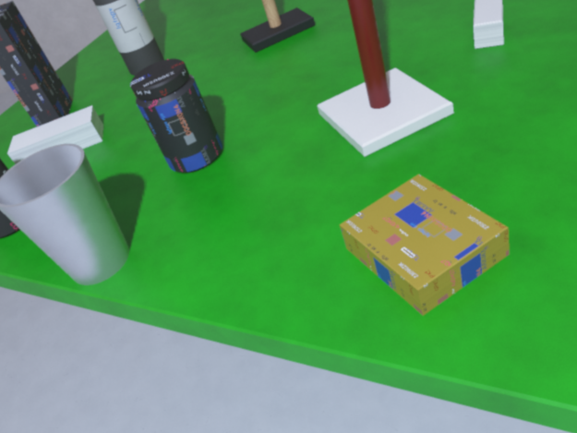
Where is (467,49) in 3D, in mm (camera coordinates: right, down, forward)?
(205, -192, 638)

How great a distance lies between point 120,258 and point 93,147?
26.5 cm

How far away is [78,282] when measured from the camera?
516 millimetres

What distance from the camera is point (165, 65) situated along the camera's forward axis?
567 millimetres

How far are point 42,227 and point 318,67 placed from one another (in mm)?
406

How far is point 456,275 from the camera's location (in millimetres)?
383

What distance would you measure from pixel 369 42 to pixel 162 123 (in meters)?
0.221

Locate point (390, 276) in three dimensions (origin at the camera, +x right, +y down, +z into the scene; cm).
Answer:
(7.4, 4.3, 39.9)

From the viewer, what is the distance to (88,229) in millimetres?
473

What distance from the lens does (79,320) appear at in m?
1.692

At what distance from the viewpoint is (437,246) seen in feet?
1.285

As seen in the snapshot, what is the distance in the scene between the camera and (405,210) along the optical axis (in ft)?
1.402

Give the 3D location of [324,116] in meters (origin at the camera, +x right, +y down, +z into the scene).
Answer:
(0.039, -0.110, 0.606)

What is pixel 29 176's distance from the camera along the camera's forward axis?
0.497m

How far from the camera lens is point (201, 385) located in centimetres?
138.9

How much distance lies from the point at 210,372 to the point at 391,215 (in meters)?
1.098

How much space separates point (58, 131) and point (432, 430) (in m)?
0.925

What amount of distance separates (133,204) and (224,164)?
108 mm
